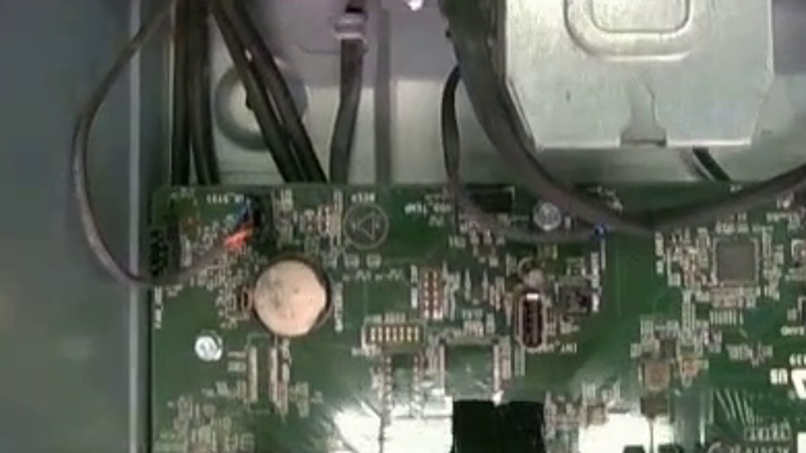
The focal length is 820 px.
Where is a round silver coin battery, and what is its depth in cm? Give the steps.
Position in the image: (288, 292)
Edges: (262, 270), (317, 324)
Size in the image = sqrt((317 - 262)^2 + (324 - 270)^2) = 77 px
Actual size: about 2.1 cm
Distance = focal length * actual size / size in the image = 820 * 2.1 / 77 = 22.4 cm
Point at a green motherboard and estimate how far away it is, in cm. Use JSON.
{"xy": [716, 331], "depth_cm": 22.5}
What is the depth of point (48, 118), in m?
0.18
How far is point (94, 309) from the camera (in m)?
0.20
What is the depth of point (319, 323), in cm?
22.6
